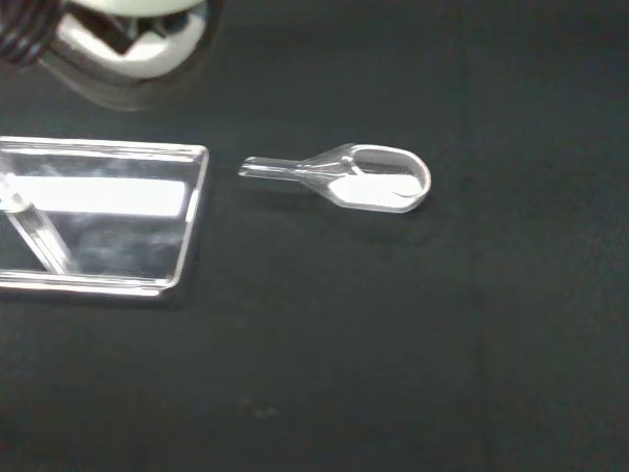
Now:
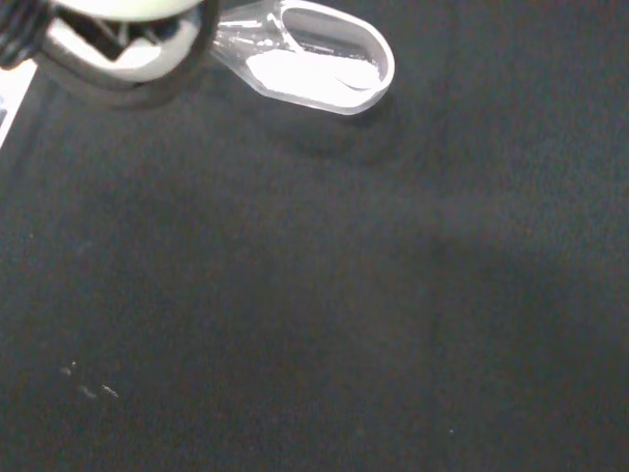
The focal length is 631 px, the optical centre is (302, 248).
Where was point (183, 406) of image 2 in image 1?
[322, 415]
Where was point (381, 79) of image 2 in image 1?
[422, 188]
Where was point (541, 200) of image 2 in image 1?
[545, 253]
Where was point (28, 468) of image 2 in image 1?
[232, 462]
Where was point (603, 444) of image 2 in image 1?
[609, 413]
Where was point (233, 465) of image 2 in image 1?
[360, 449]
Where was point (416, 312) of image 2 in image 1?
[467, 339]
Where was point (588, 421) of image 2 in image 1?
[596, 399]
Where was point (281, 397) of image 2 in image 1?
[384, 404]
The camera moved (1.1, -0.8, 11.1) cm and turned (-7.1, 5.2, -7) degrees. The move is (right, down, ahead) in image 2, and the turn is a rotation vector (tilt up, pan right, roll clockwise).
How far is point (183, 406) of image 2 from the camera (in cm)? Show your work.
Same point in image 1: (322, 415)
Lens distortion: small
Without the rotation = (322, 415) rotated by (7.1, -5.2, 7) degrees = (250, 332)
Parallax in y = 332 - 406 = -74 px
Pixels from centre = 332 - 248 = 84 px
Depth = (focal length × move down - pixels from centre × move ahead) / parallax = (631 × (-0.8) - 84 × 11.1) / (-74) = (-504.8 - 932.4) / (-74) = -1437.2 / (-74) = 19.4 cm
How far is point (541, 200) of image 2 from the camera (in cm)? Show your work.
Same point in image 1: (545, 253)
Lens distortion: small
Without the rotation = (545, 253) rotated by (7.1, -5.2, 7) degrees = (485, 201)
Parallax in x = 485 - 541 = -56 px
Pixels from centre = 485 - 302 = 183 px
Depth = (focal length × move right - pixels from centre × move ahead) / parallax = (631 × 1.1 - 183 × 11.1) / (-56) = (694.1 - 2031.3) / (-56) = -1337.2 / (-56) = 23.9 cm
